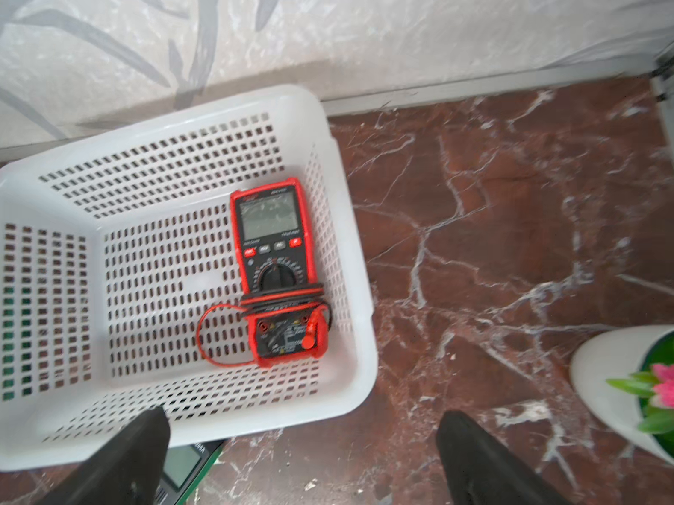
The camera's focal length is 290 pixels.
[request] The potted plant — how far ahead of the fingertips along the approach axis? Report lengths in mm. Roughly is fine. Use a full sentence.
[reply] Depth-wise, along the approach, the potted plant lies in front of the fingers by 92 mm.
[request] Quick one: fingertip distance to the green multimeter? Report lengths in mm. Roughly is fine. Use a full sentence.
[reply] The distance from the fingertips to the green multimeter is 272 mm.
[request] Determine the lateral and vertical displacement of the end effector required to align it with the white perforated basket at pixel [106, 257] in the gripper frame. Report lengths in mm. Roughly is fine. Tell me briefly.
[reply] The gripper should go 252 mm left and 77 mm down.
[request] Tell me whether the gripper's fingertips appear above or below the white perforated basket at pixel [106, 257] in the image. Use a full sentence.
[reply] In the image, the gripper's fingertips are below the white perforated basket at pixel [106, 257].
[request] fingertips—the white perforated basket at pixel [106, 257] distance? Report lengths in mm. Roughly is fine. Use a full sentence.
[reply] The gap from the gripper tips to the white perforated basket is around 376 mm.
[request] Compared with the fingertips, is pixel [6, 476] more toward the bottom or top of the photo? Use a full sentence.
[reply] Pixel [6, 476] is closer to the bottom edge than the fingertips.
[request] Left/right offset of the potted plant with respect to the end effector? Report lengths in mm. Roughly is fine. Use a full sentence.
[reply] Laterally, the potted plant lies away from the gripper tips by 243 mm right.
